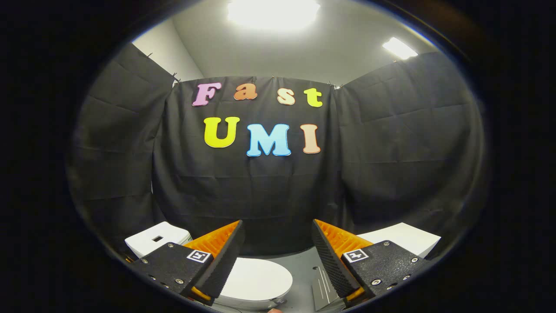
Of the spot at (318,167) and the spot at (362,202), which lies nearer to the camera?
The spot at (362,202).
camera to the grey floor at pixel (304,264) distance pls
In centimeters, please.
89.7 cm.
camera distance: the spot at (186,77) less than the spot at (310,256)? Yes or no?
No.
